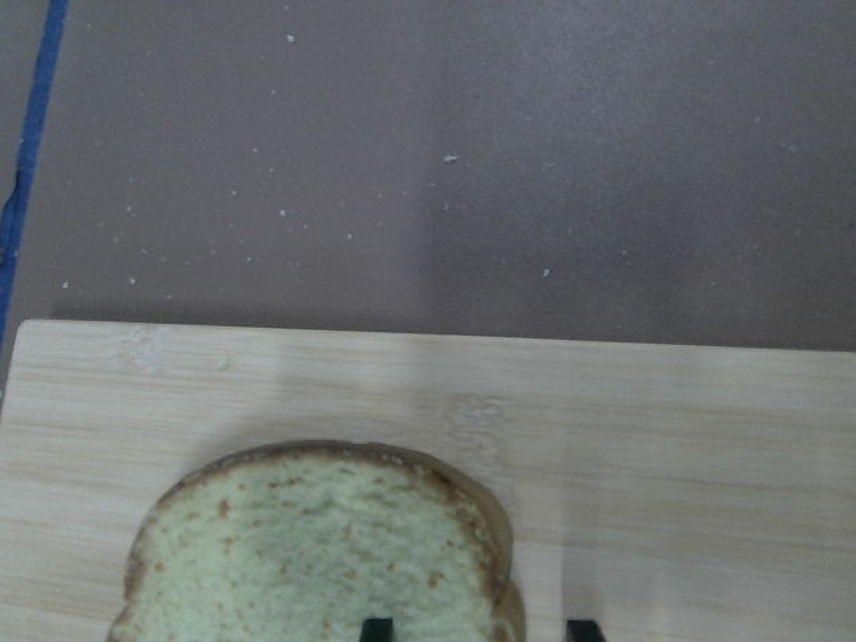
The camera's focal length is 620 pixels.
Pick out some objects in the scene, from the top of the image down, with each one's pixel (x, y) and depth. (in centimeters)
wooden cutting board: [650, 492], 16.3 cm
bread slice: [284, 542], 15.6 cm

